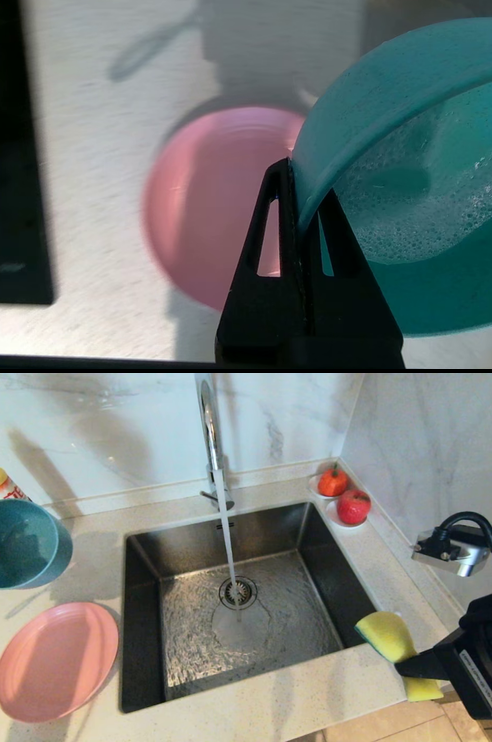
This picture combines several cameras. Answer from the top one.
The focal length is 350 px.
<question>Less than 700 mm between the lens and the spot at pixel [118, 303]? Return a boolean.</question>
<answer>true</answer>
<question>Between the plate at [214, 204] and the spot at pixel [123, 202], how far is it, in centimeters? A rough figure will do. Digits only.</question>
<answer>9</answer>
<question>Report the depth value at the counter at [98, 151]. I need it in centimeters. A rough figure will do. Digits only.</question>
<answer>32</answer>
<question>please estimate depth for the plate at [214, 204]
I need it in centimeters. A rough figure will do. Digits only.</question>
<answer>33</answer>
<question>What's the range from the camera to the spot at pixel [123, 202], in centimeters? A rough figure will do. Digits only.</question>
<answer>33</answer>
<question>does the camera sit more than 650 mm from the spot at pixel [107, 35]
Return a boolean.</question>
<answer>false</answer>
